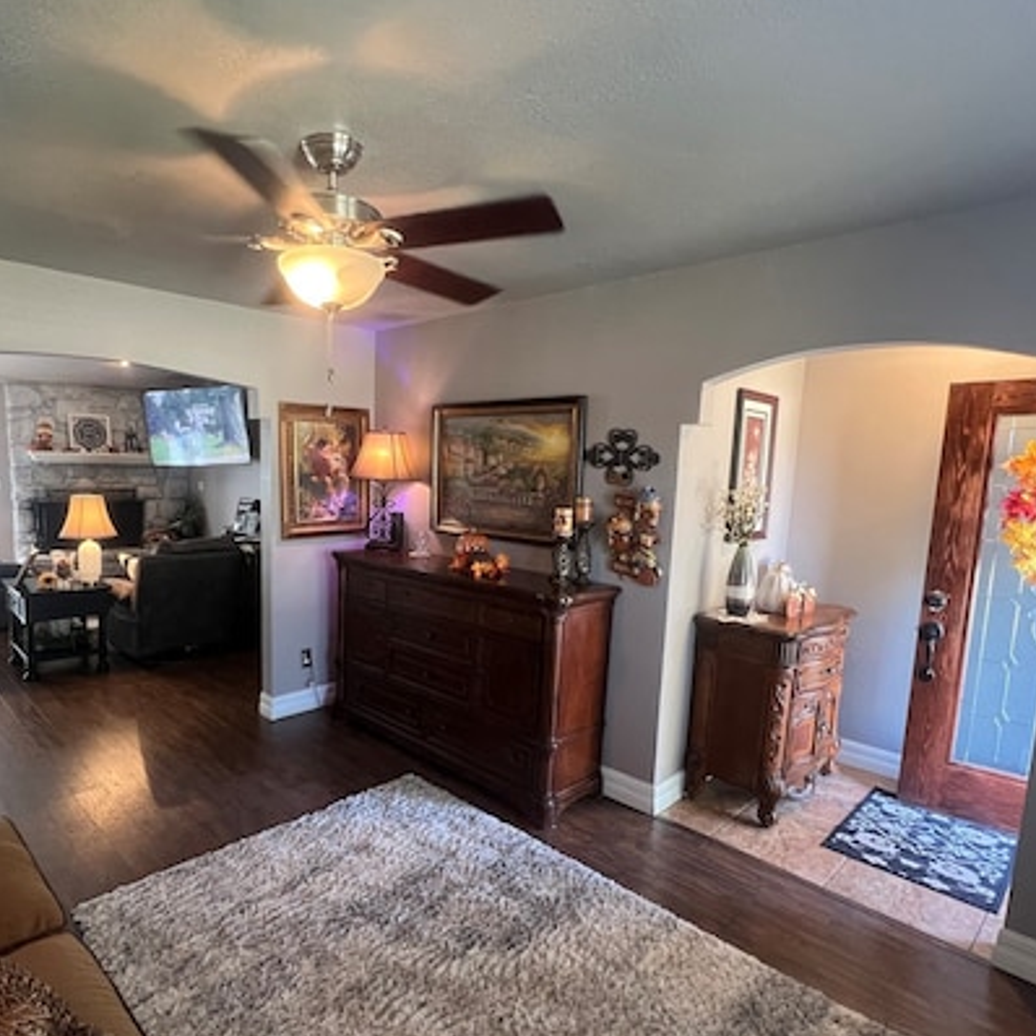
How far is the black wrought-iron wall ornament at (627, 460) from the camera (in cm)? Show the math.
Opposite edges: (588, 466), (637, 431)
True size ≈ 27.9 cm
Apparent size = √((637 − 588)² + (466 − 431)²) = 60 px
Focal length ≈ 680 px
Depth = focal length × true size / apparent size = 680 × 27.9 / 60 = 316.2 cm
